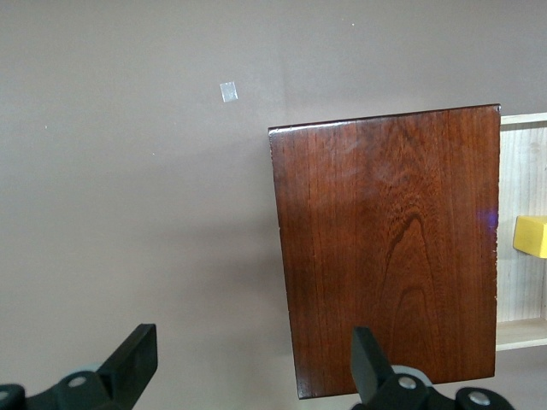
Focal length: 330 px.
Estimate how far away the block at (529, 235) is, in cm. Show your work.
True size ≈ 5.5 cm
Edge pixels: (529, 215), (529, 254)
Apparent size = 254 − 215 = 39 px
Depth = focal length × true size ÷ apparent size = 330 × 5.5 ÷ 39 = 46.5 cm
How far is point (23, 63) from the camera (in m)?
0.530
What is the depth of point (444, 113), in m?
0.358
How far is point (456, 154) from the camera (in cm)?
36.6
